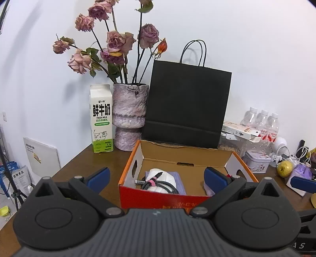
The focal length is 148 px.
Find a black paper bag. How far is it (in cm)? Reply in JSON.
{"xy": [187, 106], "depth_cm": 45.5}
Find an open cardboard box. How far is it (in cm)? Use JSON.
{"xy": [158, 200], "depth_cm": 26.2}
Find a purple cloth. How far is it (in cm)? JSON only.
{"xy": [178, 177], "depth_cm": 40.6}
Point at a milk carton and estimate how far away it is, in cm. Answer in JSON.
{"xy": [101, 118], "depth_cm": 46.2}
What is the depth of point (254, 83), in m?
0.484
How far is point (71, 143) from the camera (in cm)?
71.3
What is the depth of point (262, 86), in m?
0.479
